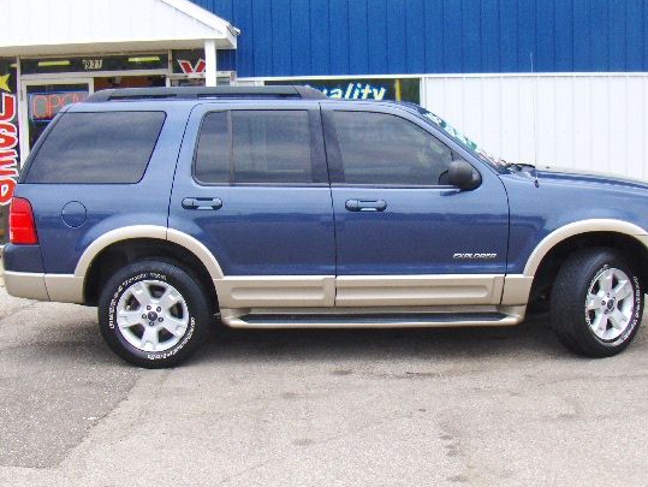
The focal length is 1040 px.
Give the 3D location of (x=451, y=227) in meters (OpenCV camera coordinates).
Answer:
(0.88, -0.11, 7.23)

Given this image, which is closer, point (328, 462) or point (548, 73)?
point (328, 462)

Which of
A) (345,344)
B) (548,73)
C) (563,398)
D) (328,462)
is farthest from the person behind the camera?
(548,73)

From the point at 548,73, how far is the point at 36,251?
7473mm

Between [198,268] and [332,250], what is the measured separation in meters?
0.99

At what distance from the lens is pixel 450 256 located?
7269 mm

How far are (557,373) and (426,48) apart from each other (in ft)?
21.4

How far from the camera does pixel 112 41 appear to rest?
11611mm

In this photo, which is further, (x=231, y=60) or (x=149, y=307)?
(x=231, y=60)

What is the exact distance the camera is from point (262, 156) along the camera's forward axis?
24.4 ft

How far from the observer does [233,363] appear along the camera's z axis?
24.9ft

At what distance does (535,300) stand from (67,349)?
3647 millimetres

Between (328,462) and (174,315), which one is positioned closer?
(328,462)

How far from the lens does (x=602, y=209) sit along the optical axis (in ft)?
23.9

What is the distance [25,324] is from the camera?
9248 mm

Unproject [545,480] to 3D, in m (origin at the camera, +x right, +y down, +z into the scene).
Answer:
(1.07, 1.14, 5.02)

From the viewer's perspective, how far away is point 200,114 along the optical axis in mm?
7538

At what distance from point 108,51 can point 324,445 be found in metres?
8.19

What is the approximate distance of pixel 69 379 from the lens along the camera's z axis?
7226mm

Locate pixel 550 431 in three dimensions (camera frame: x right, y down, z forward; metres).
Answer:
(1.26, 1.04, 5.78)

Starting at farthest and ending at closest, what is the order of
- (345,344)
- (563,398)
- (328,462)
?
(345,344)
(563,398)
(328,462)

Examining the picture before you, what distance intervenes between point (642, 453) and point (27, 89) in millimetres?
9673

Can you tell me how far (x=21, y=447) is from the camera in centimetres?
573
